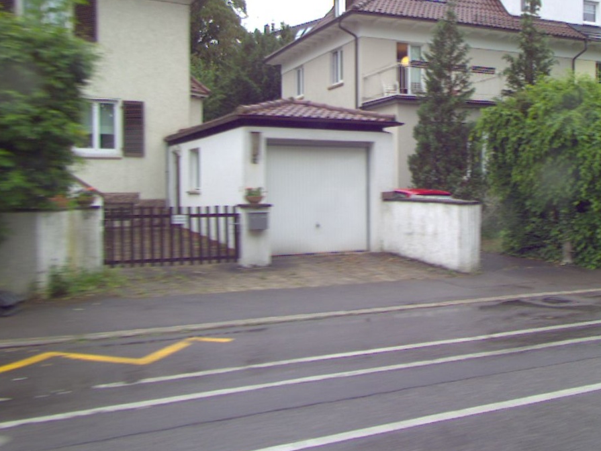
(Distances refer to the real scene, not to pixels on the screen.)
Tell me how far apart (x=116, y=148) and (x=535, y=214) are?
11.5 meters

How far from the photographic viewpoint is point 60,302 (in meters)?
8.76

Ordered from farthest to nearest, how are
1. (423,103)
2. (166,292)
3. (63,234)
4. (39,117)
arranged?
(423,103) > (63,234) > (166,292) > (39,117)

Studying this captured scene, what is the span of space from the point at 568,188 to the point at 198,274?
7470 millimetres

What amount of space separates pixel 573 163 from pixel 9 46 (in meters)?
9.96

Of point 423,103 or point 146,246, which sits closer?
point 146,246

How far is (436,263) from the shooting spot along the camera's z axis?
1253cm

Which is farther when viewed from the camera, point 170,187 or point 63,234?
point 170,187

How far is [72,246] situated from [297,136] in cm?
529

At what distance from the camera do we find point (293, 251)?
14.1 m

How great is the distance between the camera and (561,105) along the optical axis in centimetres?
1341

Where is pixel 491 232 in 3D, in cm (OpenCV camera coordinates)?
(533, 20, 1806)

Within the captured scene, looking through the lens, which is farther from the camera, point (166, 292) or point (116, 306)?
point (166, 292)

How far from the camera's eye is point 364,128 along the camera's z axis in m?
14.5

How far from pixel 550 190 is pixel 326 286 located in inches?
237

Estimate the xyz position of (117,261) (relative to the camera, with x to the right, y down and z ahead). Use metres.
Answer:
(-2.97, 0.54, 11.08)

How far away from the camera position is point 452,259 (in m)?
12.2

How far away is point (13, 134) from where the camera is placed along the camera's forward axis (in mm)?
8301

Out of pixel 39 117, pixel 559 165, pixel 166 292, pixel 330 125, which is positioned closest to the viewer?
pixel 39 117

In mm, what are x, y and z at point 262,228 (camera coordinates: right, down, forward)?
(-681, 55, 12396)

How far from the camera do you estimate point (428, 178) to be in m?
18.3

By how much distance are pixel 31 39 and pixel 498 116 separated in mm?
9760

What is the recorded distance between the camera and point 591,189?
41.6ft
